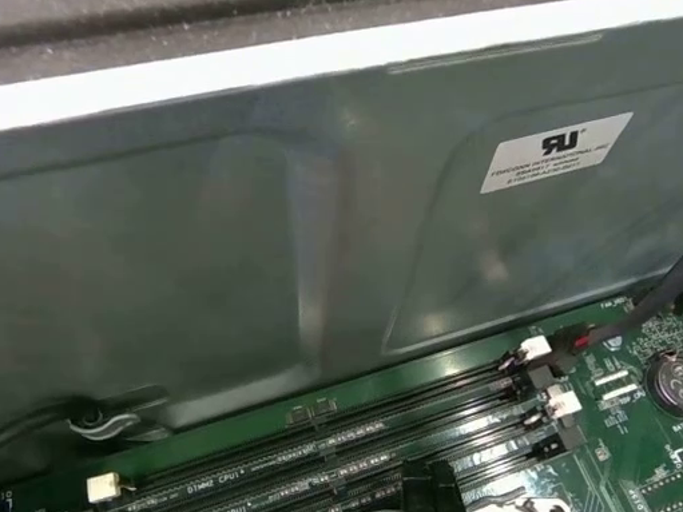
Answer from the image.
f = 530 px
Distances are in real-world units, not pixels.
- Length of the straight line joining the spot at pixel [632, 112] and the spot at pixel [535, 107]?
- 1.0 in.
- Need depth of the spot at pixel [273, 133] from the camera.
- 3.0 in.
- The spot at pixel [163, 135] vs the spot at pixel [131, 465], which is nearer the lens?
- The spot at pixel [163, 135].
